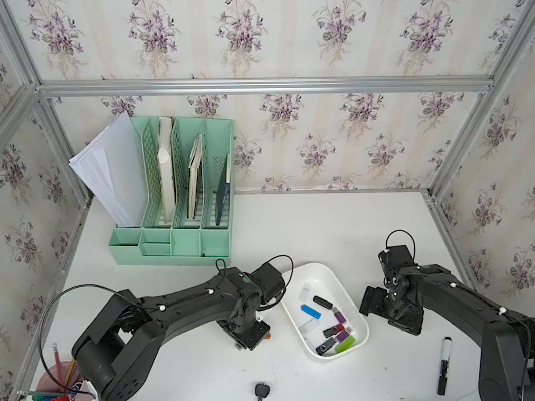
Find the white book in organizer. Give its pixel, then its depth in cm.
(165, 156), 94.1 cm
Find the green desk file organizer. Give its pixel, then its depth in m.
(189, 161), 1.008 m
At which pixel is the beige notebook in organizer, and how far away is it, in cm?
(194, 185), 104.3 cm
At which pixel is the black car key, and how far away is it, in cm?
(261, 390), 79.5 cm
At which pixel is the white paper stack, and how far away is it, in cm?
(111, 165), 96.5 cm
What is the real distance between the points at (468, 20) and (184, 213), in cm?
89.9
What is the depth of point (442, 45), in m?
0.924
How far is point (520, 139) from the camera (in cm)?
92.9
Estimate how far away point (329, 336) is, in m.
0.905
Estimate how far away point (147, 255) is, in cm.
103.7
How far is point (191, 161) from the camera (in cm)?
100.9
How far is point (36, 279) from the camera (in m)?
0.992
